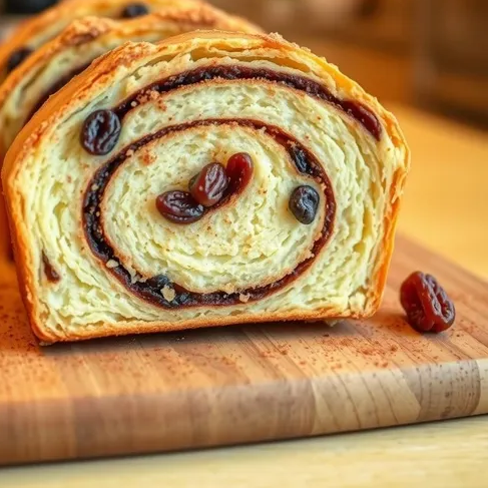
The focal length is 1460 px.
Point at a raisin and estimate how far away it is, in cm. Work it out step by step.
Location: (426, 303)
Edges: (409, 276), (443, 331)
Apparent span = √((443 − 409)² + (331 − 276)²) = 65 px
Real span ≈ 1.8 cm
Depth = focal length × real span ÷ apparent span = 1460 × 1.8 ÷ 65 = 40.4 cm
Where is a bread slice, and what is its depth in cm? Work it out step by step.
Location: (233, 238)
Edges: (11, 220), (408, 160)
Apparent span = √((408 − 11)² + (220 − 160)²) = 402 px
Real span ≈ 11.2 cm
Depth = focal length × real span ÷ apparent span = 1460 × 11.2 ÷ 402 = 40.7 cm
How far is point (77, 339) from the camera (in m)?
0.398
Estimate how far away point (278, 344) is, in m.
0.401
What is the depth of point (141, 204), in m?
0.406
